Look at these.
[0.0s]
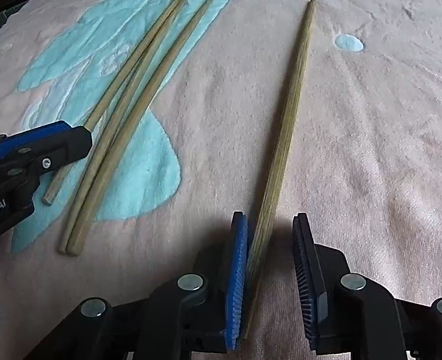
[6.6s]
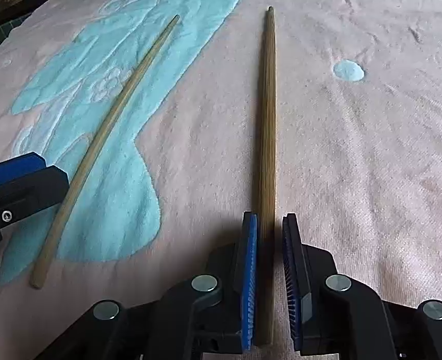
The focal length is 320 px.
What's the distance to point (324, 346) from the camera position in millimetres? 66 millimetres
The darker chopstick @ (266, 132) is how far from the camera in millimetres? 161 millimetres
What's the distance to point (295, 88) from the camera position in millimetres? 176 millimetres
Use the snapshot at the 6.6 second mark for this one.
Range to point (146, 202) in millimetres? 158 millimetres
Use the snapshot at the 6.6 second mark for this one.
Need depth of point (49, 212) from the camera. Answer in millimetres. 170 millimetres
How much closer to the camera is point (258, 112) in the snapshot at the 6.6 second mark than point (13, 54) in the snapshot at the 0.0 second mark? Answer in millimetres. 129 millimetres
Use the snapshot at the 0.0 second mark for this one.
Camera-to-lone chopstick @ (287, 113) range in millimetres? 161 millimetres
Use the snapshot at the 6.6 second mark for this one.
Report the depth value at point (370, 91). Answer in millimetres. 160 millimetres
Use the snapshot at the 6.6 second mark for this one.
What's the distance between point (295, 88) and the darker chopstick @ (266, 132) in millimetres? 38 millimetres
